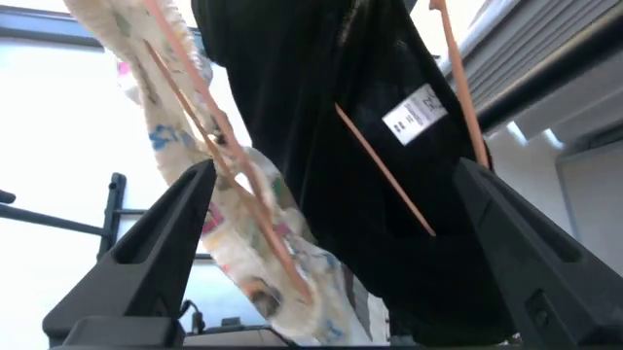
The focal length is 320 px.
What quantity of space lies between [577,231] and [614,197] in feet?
0.574

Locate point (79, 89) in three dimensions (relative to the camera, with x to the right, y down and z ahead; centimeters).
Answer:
(-75.3, -27.8, 102.5)

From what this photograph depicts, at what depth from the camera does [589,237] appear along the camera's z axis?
1122mm

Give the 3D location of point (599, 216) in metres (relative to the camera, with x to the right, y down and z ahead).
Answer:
(1.025, 0.148, 1.094)

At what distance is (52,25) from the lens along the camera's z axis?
1.023 meters

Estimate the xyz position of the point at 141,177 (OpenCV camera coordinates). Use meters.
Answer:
(-0.531, 0.009, 0.998)

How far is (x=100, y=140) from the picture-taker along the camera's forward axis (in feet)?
3.300

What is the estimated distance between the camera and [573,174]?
1.180 metres

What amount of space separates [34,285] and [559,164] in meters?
1.837

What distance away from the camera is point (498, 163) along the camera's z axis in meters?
1.198

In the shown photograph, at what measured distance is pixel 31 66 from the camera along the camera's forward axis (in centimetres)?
98.9

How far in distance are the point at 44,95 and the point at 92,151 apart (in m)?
0.226

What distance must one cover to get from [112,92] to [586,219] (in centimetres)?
172.6

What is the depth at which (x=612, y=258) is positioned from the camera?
105.4cm

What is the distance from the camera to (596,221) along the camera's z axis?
1.103 metres

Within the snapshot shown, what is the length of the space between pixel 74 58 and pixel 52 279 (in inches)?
27.79

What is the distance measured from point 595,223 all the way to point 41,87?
75.59 inches

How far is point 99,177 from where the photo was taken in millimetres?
978
